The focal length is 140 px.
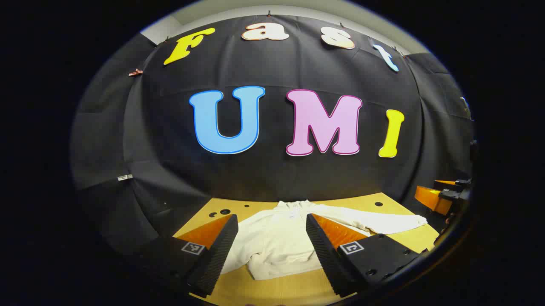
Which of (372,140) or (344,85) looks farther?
(372,140)

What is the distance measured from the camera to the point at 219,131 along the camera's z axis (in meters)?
0.551

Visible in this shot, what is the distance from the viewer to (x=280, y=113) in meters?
0.528

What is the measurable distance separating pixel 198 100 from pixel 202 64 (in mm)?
228

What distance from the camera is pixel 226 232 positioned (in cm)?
10.6

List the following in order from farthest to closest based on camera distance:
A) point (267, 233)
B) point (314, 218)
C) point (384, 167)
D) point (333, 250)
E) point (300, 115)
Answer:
point (384, 167) > point (300, 115) > point (267, 233) > point (314, 218) > point (333, 250)

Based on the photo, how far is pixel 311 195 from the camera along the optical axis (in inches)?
26.86

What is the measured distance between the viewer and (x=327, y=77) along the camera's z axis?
475 mm

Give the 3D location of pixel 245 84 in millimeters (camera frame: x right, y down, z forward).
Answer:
(-109, -345, 493)

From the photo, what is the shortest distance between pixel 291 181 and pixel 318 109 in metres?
0.398

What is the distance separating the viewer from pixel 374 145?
551 millimetres

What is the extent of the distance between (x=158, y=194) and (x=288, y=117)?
0.842m

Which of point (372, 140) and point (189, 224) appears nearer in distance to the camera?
point (189, 224)

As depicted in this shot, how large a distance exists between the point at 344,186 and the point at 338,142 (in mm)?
288

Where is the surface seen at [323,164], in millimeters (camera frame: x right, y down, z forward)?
(244, 41, 602)

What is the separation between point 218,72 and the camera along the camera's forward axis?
47.3 centimetres

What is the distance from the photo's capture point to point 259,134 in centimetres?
55.9

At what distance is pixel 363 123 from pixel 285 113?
376mm

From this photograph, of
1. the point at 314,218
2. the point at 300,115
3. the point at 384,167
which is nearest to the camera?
the point at 314,218

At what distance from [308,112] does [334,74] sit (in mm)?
266

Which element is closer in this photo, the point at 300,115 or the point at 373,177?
the point at 300,115

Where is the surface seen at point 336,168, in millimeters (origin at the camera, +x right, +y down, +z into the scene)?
(315, 69, 609)

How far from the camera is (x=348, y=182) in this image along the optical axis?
637 mm
